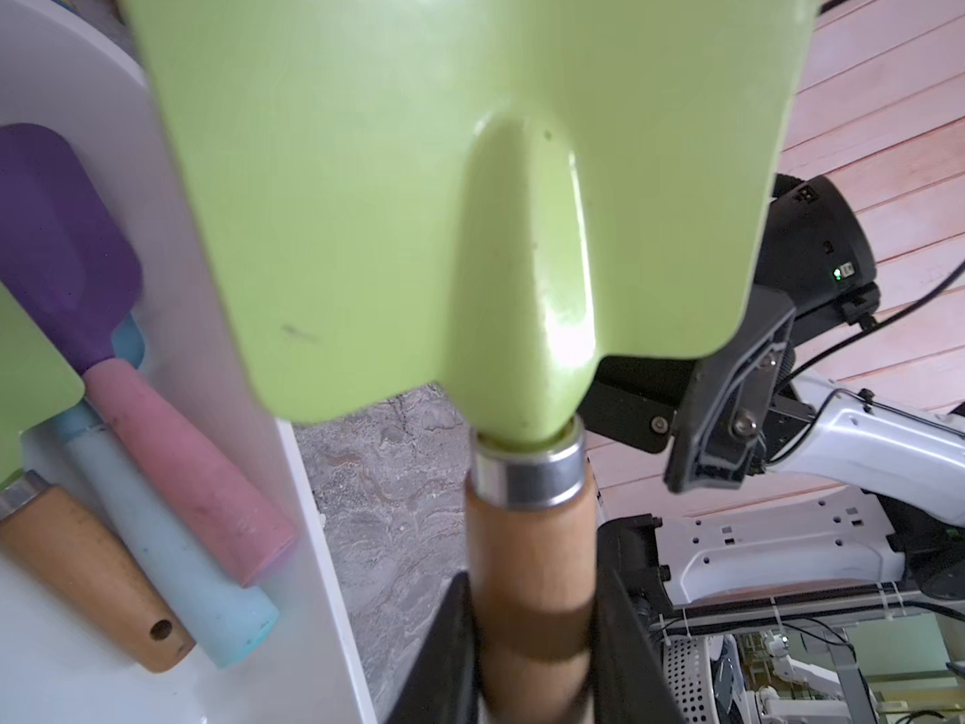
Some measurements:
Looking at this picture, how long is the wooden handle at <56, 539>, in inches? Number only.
3.0
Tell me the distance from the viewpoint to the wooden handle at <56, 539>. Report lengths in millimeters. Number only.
158
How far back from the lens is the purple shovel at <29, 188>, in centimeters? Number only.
18.2
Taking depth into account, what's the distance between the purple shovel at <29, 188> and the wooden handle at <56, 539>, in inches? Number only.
5.1
